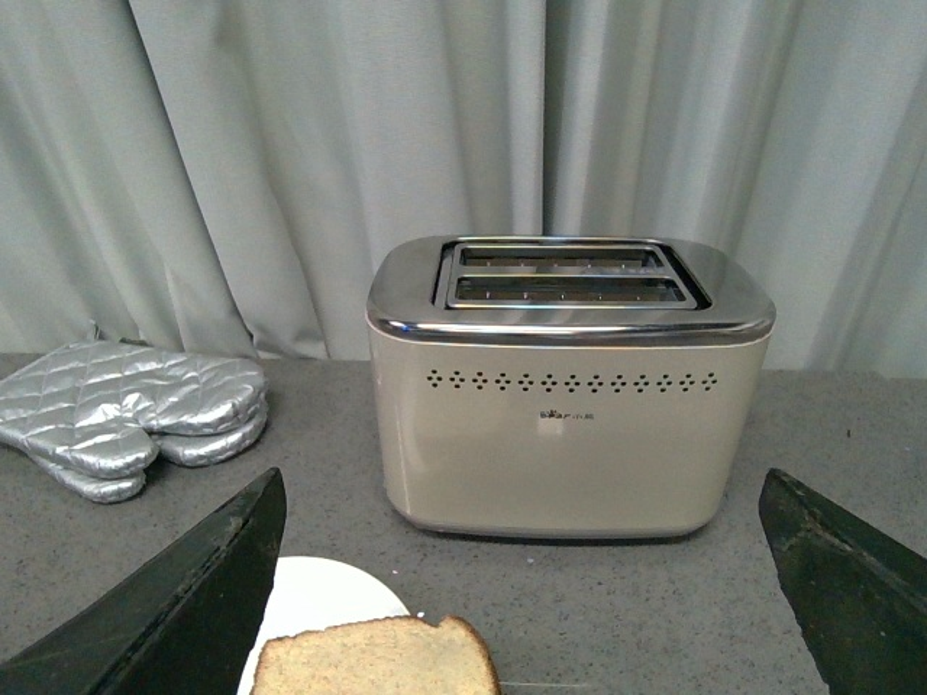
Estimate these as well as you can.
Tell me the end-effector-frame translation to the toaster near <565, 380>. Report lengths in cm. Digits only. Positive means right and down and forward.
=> 5.0, 11.0, 20.6
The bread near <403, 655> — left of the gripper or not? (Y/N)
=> Y
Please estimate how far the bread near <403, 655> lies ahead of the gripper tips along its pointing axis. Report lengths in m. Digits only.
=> 0.112
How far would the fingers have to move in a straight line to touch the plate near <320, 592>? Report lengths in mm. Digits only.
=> 313
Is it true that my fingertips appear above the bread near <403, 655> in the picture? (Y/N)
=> Y
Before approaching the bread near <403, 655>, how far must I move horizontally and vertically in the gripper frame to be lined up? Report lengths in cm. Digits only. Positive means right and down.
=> -4.1, 22.8
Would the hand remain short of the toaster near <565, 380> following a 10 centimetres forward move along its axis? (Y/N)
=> Y
